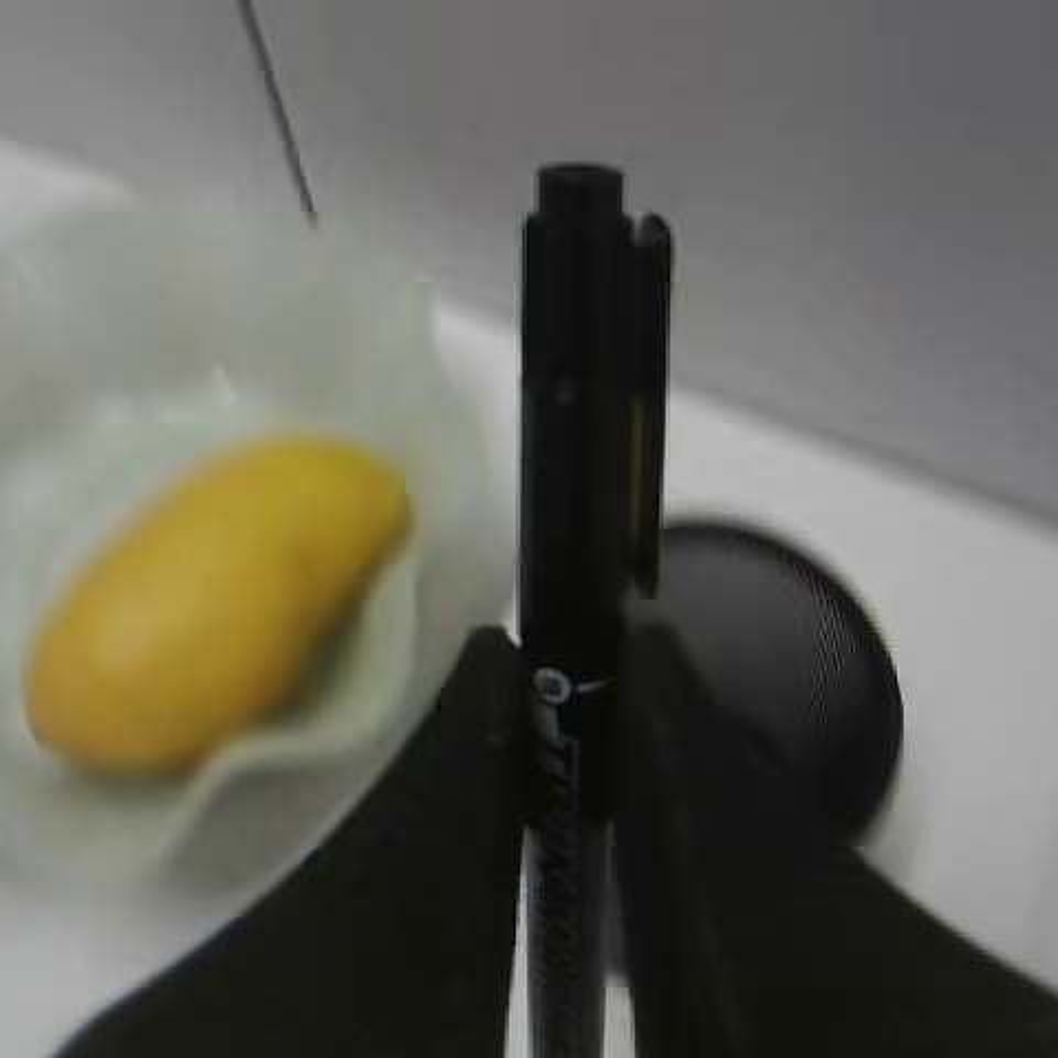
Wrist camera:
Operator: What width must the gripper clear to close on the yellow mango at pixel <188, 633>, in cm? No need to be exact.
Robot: 7 cm.
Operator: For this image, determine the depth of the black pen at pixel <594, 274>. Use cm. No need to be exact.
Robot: 9 cm.
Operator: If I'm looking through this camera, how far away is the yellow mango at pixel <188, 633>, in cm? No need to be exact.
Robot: 30 cm.
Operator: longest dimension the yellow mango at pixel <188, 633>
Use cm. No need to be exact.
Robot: 13 cm.
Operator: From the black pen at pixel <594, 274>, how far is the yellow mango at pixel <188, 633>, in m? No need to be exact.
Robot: 0.25 m.
